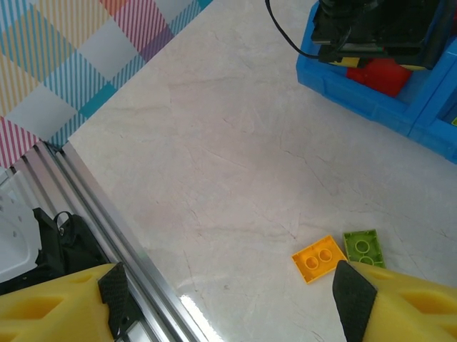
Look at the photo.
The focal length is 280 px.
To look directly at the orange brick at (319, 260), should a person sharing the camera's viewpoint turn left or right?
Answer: right
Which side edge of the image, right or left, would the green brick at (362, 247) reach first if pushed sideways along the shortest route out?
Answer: right
